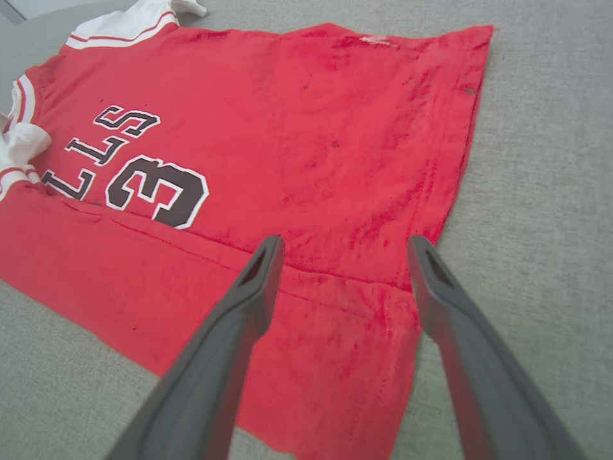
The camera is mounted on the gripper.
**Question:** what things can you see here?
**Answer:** a red jersey, two gripper fingers, a grey surface

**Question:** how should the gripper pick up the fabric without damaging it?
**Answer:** pinch a loose edge or fold gently and lift slowly so it doesn't snag or tear.

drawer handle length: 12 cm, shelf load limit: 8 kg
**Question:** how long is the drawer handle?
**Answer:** the drawer handle is 12 cm long.

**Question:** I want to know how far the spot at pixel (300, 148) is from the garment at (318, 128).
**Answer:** Somewhere around 1.8 centimetres.

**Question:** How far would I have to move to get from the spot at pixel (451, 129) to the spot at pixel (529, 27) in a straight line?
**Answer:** That's roughly 11.5 centimetres.

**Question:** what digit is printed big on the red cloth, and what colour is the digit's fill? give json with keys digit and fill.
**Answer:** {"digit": "3", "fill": "black"}

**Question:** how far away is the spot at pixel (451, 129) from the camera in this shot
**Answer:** Somewhere near 16.9 centimetres.

